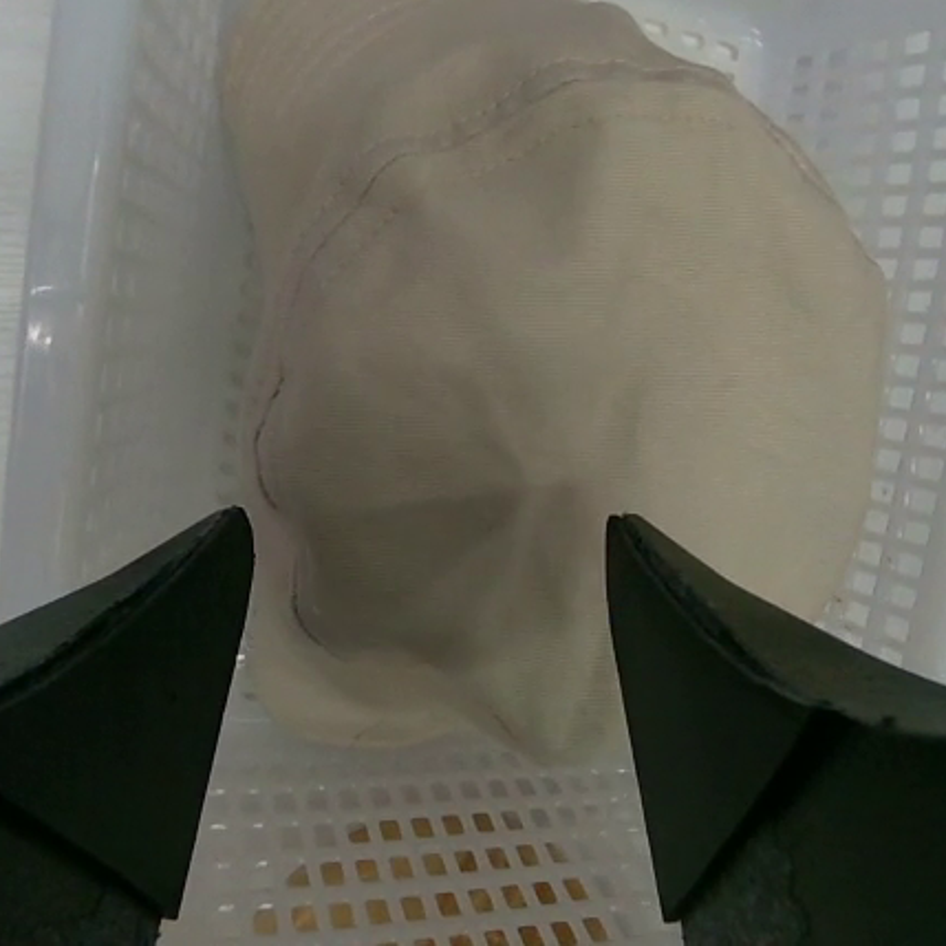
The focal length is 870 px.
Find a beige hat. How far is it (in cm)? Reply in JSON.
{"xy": [576, 296], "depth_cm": 15.1}
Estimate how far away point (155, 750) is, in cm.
10.3
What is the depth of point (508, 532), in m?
0.156
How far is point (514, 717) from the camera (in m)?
0.167
